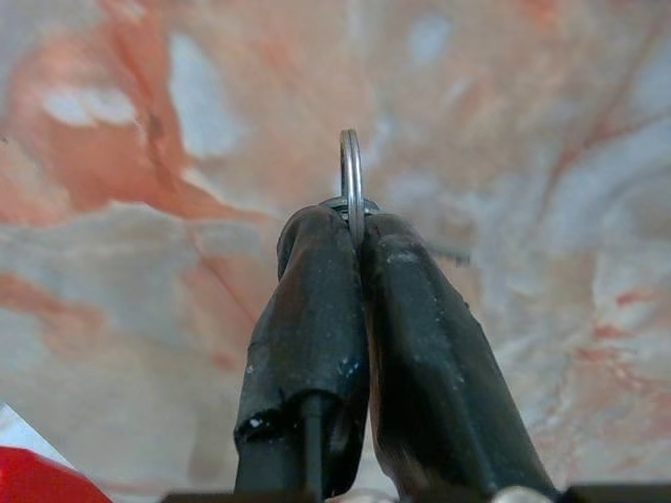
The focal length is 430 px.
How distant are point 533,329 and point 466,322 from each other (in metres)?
0.148

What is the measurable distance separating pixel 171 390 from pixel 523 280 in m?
0.162

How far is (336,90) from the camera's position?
118 millimetres

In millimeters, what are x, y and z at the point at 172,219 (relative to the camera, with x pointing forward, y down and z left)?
(141, -9, 54)

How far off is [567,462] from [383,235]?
27.8 centimetres

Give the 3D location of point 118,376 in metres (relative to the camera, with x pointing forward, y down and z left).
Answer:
(0.180, 0.058, 0.093)

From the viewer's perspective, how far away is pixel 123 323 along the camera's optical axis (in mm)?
163

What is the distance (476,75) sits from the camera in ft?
0.398

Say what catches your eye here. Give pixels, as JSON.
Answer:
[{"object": "thin metal key ring", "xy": [350, 174]}]

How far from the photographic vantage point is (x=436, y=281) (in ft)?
0.216

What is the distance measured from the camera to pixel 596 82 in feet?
0.413

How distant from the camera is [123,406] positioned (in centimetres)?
19.1

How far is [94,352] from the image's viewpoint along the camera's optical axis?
17.1cm

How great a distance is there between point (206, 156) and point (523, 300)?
0.460 feet

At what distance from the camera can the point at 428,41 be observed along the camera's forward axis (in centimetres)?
11.4

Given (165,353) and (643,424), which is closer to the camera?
(165,353)

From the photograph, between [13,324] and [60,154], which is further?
[13,324]
